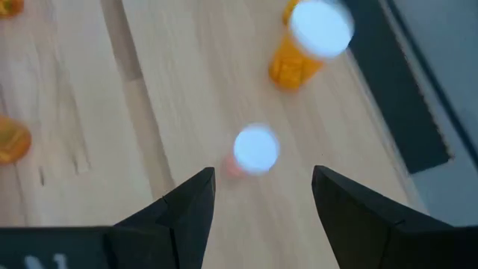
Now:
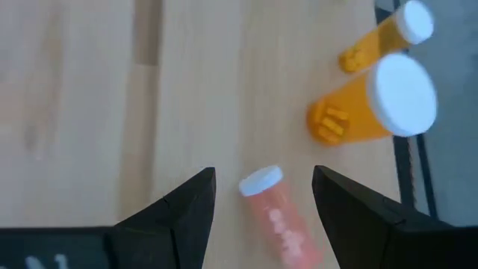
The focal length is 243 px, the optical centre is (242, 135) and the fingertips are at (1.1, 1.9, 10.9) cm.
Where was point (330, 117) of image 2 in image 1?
[287, 64]
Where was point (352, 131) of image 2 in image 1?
[307, 69]
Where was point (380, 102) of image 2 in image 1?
[303, 38]
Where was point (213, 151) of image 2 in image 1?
[207, 128]
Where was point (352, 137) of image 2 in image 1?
[309, 73]
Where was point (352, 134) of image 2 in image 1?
[308, 72]
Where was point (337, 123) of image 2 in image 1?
[294, 67]
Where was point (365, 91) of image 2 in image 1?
[292, 34]
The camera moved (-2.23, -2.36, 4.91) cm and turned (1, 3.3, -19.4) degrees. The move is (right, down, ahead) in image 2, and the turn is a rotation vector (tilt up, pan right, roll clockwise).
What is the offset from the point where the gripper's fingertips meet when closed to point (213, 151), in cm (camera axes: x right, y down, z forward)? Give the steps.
Match in image 1: (207, 128)
Lens distortion: small
Without the rotation = (207, 128) rotated by (-1, -3.3, 19.4) degrees = (197, 118)
Disparity in y = 118 − 151 = -33 px
Pixels from centre = 118 − 135 = -17 px
Depth = (focal length × move down − pixels from centre × move ahead) / disparity = (243 × (-2.36) − (-17) × 4.91) / (-33) = (-573.48 − (-83.47)) / (-33) = -490.01 / (-33) = 14.8 cm
Right of the camera = (x − centre x) × depth / focal length = (213 − 242) × 14.8 / 243 = -1.8 cm
Down from the camera = (y − centre y) × depth / focal length = (151 − 135) × 14.8 / 243 = 1.0 cm
Offset = (right, down, depth) − fingertips = (-1.8, 1.0, 14.8) − (1.1, 1.9, 10.9) = (-2.9, -0.9, 3.9) cm
Would closing now pinch that exact spot? no
